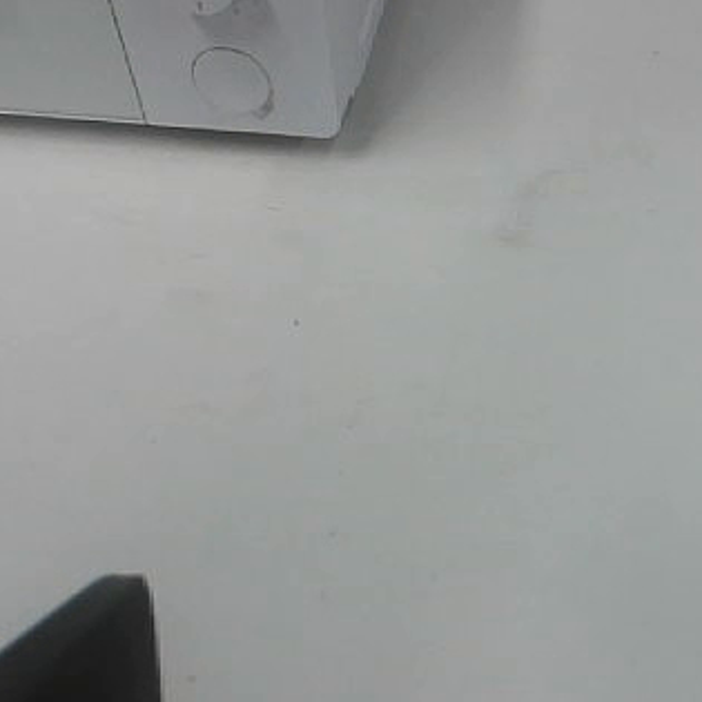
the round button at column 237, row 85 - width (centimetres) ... 3.5
